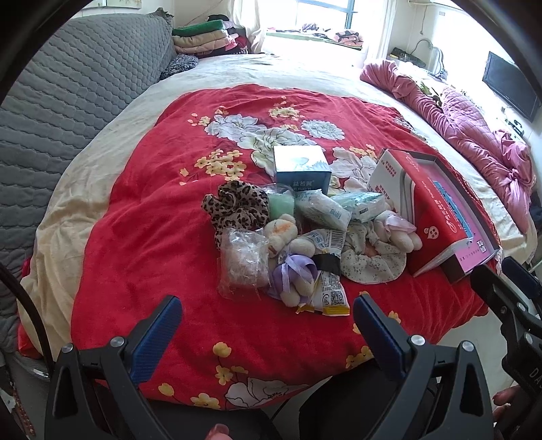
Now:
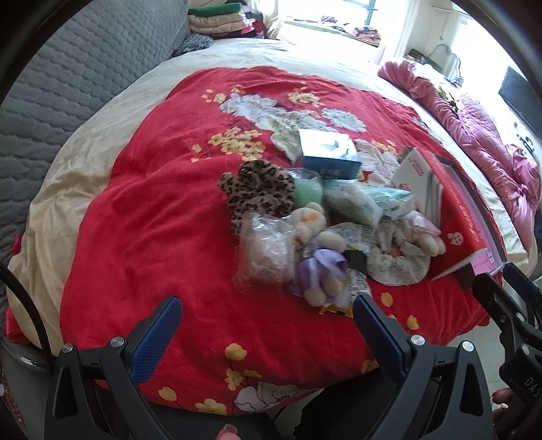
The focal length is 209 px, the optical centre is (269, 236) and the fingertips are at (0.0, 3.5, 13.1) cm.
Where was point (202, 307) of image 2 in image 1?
[192, 312]
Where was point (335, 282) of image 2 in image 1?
[305, 284]
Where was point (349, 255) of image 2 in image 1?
[321, 259]
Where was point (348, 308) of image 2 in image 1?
[323, 307]
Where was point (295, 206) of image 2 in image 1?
[270, 218]
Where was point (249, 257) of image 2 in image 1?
[228, 267]
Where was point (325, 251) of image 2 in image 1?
[295, 257]
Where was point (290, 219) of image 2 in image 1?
[263, 231]
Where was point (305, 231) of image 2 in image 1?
[277, 240]
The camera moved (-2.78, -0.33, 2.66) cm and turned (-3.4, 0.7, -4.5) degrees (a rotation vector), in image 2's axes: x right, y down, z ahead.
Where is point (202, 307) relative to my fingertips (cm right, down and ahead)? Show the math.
In image 1: (192, 312)
Lens distortion: too large to triangulate
Depth ~ 17.5 cm
Right of the camera ~ -6.1 cm
Down from the camera ~ 6.4 cm
Offset = (right, down, depth) - fingertips = (-6.1, 6.4, 17.5) - (0.0, 3.5, 13.1) = (-6.1, 2.9, 4.4) cm
Is that point where the fingertips would close? no
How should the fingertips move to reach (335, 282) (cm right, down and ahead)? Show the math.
In image 1: (305, 284)
Lens distortion: too large to triangulate
Depth ~ 16.9 cm
Right of the camera ~ 5.7 cm
Down from the camera ~ 3.9 cm
Offset = (right, down, depth) - fingertips = (5.7, 3.9, 16.9) - (0.0, 3.5, 13.1) = (5.7, 0.4, 3.8) cm
Is that point where the fingertips would close? no
